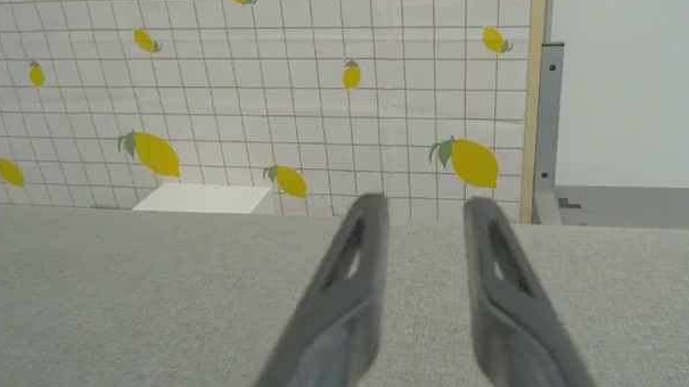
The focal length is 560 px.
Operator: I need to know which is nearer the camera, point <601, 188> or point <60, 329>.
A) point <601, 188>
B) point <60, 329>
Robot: B
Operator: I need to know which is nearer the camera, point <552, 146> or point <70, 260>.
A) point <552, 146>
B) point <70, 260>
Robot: B
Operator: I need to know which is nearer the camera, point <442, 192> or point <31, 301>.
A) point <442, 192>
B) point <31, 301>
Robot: B
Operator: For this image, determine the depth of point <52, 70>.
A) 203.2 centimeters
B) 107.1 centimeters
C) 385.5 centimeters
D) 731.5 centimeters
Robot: B
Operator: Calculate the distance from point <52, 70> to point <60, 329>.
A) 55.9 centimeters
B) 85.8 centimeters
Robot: B
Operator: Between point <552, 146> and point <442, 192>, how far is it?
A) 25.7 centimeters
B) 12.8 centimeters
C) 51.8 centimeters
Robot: A
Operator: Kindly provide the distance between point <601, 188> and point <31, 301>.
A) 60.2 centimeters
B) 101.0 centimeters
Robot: B
